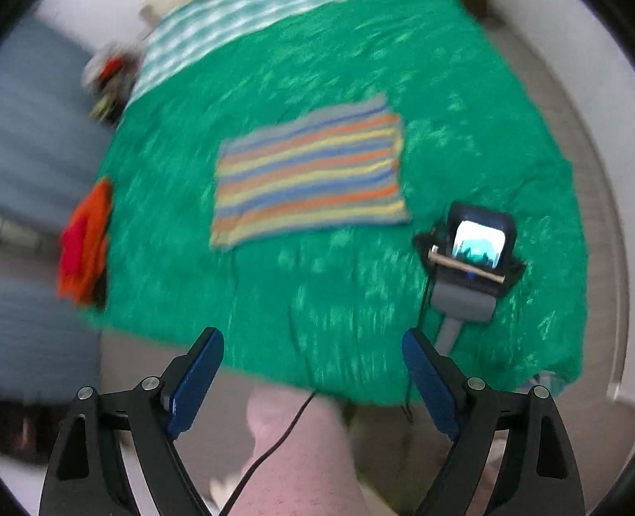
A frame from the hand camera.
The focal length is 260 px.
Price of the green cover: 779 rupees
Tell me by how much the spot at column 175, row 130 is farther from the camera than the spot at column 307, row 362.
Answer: ~29.1 cm
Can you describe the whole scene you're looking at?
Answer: You are looking down at a surface covered with a shiny green sheet, with a striped cloth laid out near the middle and a dark device with a lit screen to the right. An orange and red cloth hangs at the left edge, and a checked fabric lies at the far end. Two dark gripper fingers with blue pads are in the foreground, and part of someone in pink patterned clothing seems to show between them.
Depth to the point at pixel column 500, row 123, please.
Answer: ~32.5 cm
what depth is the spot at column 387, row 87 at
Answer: ~43.5 cm
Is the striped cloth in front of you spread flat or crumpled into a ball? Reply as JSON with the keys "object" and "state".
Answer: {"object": "striped cloth", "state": "spread flat"}
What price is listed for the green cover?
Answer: 779 rupees
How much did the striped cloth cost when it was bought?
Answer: I can't tell what it cost from a photo.
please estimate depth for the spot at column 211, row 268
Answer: ~48.6 cm
